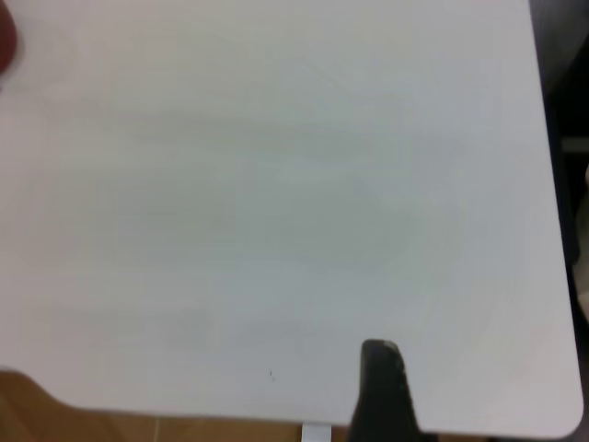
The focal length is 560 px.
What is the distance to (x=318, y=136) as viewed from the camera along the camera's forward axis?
19.21 inches

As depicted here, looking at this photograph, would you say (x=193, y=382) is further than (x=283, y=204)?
No

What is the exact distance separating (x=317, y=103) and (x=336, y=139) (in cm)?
3.9

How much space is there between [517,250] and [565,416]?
0.13 metres

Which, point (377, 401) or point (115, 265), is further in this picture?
point (115, 265)

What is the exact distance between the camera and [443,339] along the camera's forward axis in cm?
43.3

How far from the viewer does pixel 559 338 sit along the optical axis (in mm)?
443

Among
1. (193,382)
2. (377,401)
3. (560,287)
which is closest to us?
(377,401)

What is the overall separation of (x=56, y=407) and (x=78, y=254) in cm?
11.1

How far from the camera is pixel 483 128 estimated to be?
50.7cm

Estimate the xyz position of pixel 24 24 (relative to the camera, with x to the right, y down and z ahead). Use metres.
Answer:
(-0.235, -0.179, 0.500)

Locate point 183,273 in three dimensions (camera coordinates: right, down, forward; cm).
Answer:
(-8.2, 3.7, 43.2)

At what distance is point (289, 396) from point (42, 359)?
177 millimetres

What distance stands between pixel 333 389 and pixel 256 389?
0.185 feet

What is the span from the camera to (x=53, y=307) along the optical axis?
1.359ft

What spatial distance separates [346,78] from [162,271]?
240mm

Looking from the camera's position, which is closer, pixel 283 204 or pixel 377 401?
pixel 377 401

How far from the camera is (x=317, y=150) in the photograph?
483mm

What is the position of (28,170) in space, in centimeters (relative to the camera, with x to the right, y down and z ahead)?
(-20.8, -4.4, 45.1)

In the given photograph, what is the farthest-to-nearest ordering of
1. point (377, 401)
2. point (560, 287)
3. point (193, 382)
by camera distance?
point (560, 287)
point (193, 382)
point (377, 401)

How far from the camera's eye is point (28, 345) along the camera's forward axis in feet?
1.32

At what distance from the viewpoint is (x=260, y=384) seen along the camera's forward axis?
40.8 cm

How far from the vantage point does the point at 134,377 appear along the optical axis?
15.80 inches
